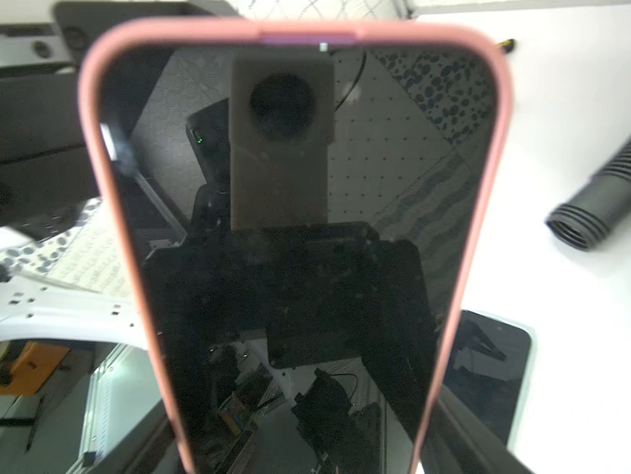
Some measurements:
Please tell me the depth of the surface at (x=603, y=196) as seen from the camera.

roughly 26.0 cm

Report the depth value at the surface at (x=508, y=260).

roughly 31.8 cm

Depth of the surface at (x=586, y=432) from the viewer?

roughly 23.6 cm

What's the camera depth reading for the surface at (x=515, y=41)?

roughly 43.5 cm

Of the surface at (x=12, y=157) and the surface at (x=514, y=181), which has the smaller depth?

the surface at (x=12, y=157)

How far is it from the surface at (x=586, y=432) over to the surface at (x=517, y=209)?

roughly 20.9 cm

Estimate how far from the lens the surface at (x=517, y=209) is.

roughly 33.4 cm

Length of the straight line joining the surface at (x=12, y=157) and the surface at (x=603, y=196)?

roughly 42.2 cm

